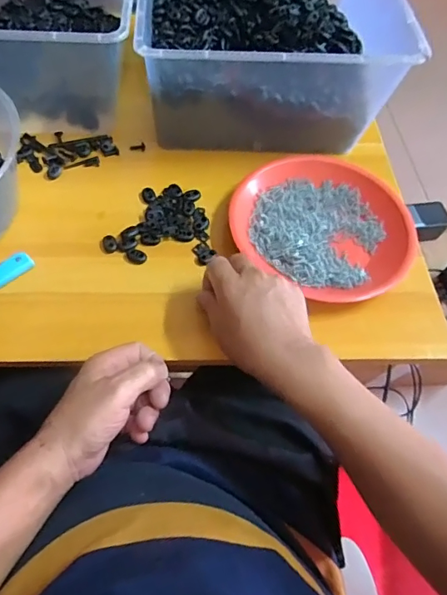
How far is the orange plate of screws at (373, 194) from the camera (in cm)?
51.5
